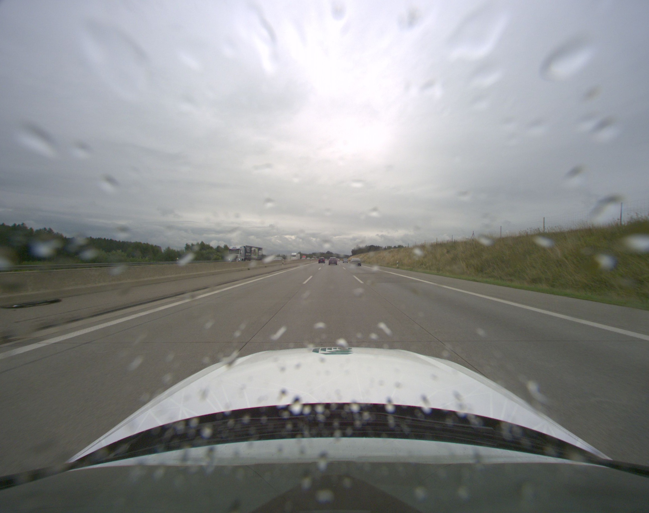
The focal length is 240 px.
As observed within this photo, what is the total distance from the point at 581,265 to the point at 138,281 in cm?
2244

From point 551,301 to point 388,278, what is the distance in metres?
9.80

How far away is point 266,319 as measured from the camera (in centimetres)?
599

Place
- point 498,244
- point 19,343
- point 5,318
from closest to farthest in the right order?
point 19,343
point 5,318
point 498,244

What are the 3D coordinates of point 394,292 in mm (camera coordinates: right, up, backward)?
(2742, -1570, -10195)

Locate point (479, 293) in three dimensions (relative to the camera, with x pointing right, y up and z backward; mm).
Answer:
(6150, -1538, -9933)

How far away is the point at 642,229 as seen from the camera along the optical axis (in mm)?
12434

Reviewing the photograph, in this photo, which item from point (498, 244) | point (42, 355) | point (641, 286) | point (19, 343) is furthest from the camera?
point (498, 244)

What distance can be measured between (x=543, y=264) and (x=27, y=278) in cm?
2395

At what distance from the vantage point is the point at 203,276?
16562 millimetres

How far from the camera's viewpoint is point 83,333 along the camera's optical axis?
16.6 ft

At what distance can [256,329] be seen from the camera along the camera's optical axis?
17.0ft

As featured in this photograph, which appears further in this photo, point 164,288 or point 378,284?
point 378,284

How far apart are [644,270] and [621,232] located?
184 inches

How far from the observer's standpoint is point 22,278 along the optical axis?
693cm

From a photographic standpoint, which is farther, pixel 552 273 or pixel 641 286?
pixel 552 273

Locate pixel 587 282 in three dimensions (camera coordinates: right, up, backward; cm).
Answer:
(1245, -133, -1171)

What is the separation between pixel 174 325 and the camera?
5632mm

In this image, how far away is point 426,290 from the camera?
1086 centimetres

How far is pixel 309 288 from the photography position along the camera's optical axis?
11954 millimetres

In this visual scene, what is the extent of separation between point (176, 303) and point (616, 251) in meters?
20.0

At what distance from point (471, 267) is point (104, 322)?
24864 mm
